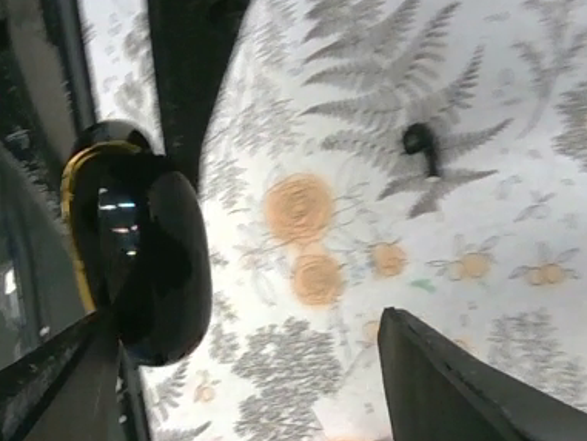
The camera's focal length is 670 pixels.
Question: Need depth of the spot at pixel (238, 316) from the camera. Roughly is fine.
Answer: I'd estimate 38 cm.

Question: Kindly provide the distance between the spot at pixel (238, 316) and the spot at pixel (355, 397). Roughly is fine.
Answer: Best guess: 8 cm.

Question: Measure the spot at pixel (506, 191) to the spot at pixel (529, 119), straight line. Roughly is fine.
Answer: Straight line: 4 cm.

